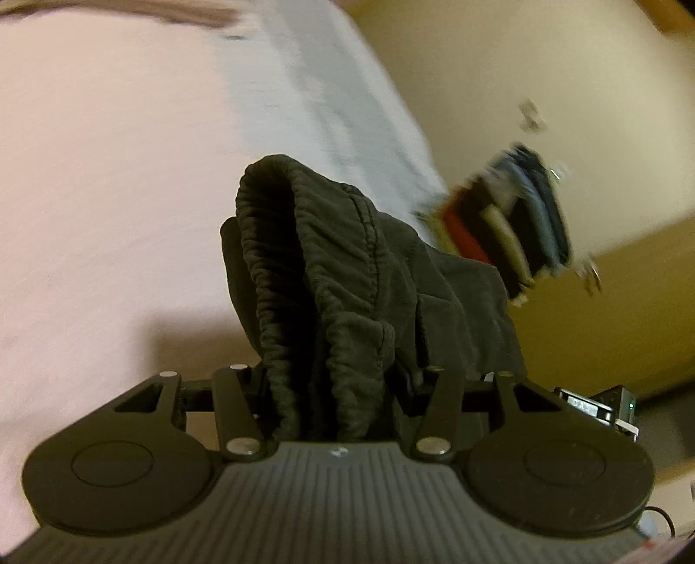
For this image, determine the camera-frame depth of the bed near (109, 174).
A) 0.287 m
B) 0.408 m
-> A) 0.287 m
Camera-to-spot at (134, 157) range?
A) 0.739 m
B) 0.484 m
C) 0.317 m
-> C) 0.317 m
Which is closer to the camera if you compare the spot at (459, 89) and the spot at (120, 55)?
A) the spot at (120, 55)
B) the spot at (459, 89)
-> A) the spot at (120, 55)
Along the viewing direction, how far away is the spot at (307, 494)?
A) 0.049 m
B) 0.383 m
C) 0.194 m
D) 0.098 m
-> A) 0.049 m
